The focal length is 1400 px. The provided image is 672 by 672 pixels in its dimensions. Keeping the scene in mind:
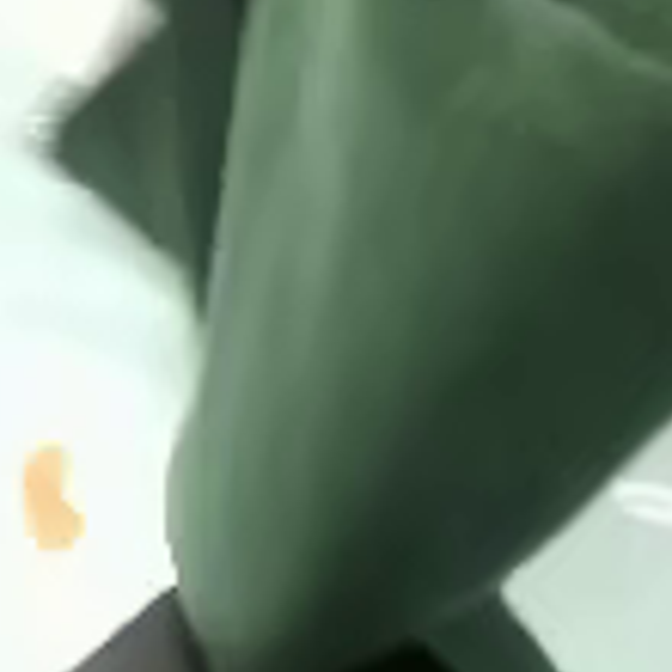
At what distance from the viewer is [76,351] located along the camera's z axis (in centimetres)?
45.8

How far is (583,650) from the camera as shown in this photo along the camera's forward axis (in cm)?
33.0

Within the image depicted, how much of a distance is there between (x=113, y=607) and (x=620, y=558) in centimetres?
19.7

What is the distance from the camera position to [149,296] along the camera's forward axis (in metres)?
0.428

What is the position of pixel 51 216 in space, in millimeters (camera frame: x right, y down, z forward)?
(-95, -40, 460)

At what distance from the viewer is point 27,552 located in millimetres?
491

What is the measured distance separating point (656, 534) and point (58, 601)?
0.786 ft

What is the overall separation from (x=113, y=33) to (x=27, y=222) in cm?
7.8

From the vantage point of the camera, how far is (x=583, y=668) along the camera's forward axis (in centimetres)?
33.1

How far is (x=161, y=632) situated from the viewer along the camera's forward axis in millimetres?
162

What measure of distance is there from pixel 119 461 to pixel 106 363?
1.25 inches

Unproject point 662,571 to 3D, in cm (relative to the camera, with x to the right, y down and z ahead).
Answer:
(7.2, 5.2, 31.4)

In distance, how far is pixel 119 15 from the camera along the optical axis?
426 mm

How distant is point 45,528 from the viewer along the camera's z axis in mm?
481

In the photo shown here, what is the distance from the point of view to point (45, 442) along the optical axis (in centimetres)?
47.6

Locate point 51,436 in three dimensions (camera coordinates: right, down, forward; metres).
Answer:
(-0.097, 0.034, 0.473)
